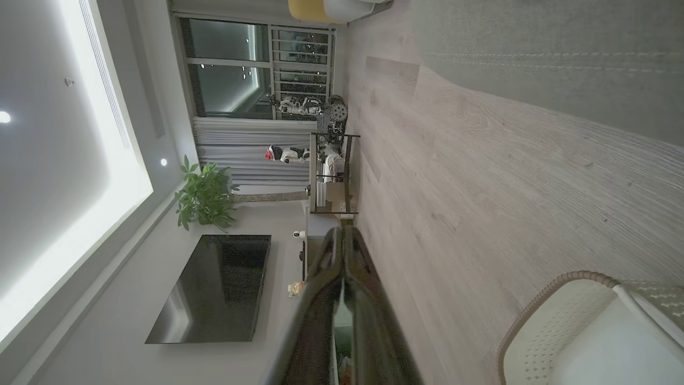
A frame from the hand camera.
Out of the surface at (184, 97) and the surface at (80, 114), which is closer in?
the surface at (80, 114)

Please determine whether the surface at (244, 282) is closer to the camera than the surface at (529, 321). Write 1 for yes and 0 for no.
0

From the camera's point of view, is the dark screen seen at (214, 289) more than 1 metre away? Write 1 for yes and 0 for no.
1

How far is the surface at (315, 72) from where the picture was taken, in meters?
3.73 metres

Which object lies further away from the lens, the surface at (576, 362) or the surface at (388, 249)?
the surface at (388, 249)

